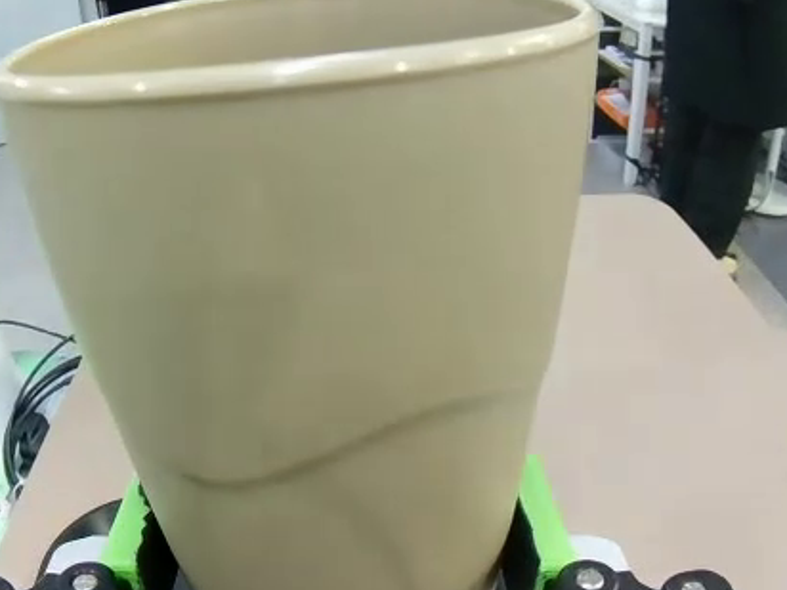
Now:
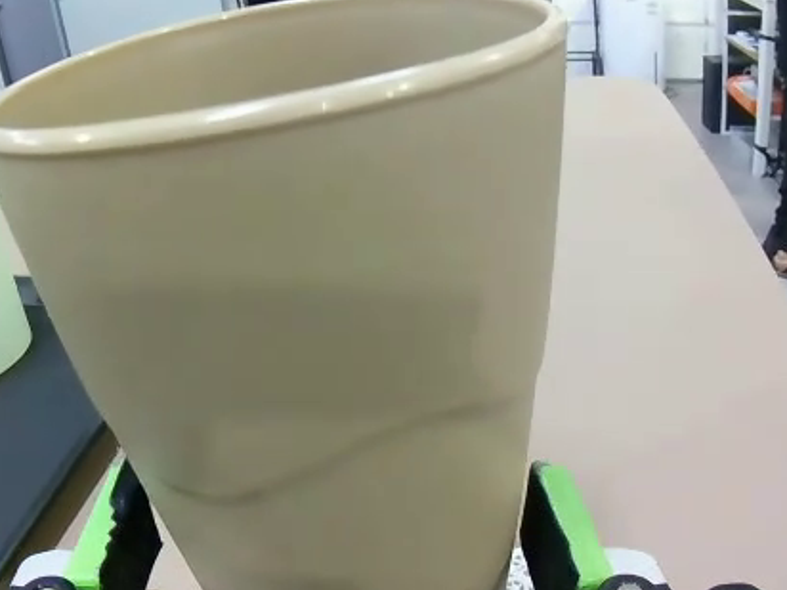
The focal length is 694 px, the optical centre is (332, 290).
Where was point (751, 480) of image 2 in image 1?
out of view
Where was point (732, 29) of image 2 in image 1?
[600, 43]
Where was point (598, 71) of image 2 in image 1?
hidden
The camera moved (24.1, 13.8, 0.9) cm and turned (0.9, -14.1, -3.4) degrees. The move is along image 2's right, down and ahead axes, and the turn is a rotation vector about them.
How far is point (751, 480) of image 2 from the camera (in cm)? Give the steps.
In image 1: out of view, so can't triangulate
Depth ≈ 19.7 cm
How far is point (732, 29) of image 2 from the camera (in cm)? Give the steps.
In image 1: (600, 43)
Lens distortion: too large to triangulate
Depth ≈ 259.4 cm
